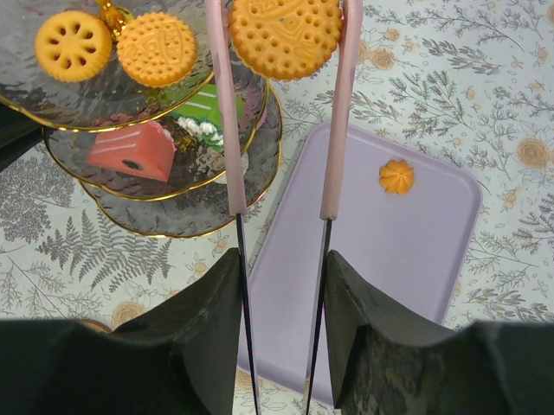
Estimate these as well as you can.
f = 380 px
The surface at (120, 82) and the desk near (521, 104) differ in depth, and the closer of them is the surface at (120, 82).
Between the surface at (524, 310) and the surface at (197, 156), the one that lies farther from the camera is the surface at (524, 310).
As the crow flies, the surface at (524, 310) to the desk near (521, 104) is 25.8 centimetres.
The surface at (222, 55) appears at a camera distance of 13.7 centimetres.
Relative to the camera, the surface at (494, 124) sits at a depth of 46.5 centimetres.
